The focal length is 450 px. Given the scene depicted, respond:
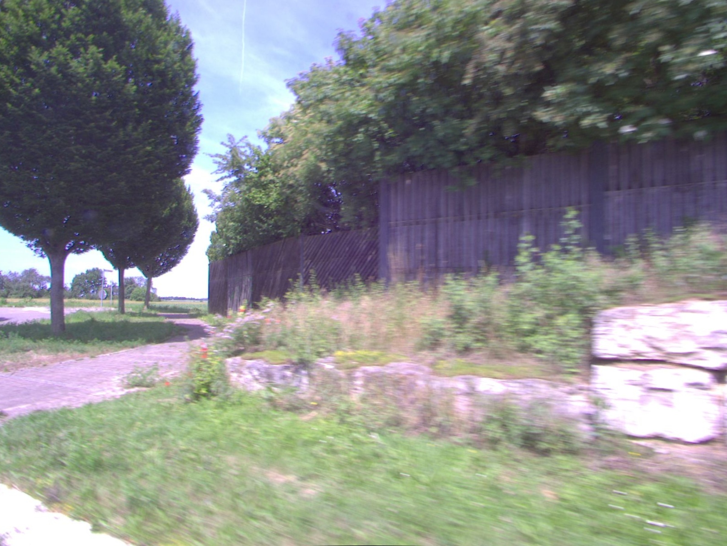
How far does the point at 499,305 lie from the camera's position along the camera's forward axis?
468cm

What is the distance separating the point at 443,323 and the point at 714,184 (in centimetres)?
337

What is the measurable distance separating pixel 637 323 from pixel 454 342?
165 cm

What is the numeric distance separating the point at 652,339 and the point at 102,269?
45741 millimetres

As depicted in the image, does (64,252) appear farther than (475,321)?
Yes

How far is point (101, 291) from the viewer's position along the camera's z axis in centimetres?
3309

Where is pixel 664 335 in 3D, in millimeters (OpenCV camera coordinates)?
(2279, 451, 3350)

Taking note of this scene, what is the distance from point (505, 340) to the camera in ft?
14.8

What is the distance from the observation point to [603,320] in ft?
11.9

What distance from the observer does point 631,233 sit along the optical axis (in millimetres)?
5310

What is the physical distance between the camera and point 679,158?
201 inches

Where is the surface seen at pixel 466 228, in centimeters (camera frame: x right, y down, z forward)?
(145, -61, 631)

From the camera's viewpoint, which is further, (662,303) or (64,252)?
(64,252)

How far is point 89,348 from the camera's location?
10076 mm

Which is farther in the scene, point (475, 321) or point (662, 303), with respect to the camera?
point (475, 321)

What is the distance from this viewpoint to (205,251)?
3634cm

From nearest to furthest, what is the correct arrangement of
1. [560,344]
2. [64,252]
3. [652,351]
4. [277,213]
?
1. [652,351]
2. [560,344]
3. [64,252]
4. [277,213]

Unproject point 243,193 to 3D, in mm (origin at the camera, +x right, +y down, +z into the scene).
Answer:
(-4107, -2611, 15355)

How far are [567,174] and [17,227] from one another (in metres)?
11.6

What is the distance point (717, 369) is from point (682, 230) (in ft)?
4.76

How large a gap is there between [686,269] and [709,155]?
1829mm

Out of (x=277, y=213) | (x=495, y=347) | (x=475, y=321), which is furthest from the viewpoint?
(x=277, y=213)

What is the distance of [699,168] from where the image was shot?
5.00 m
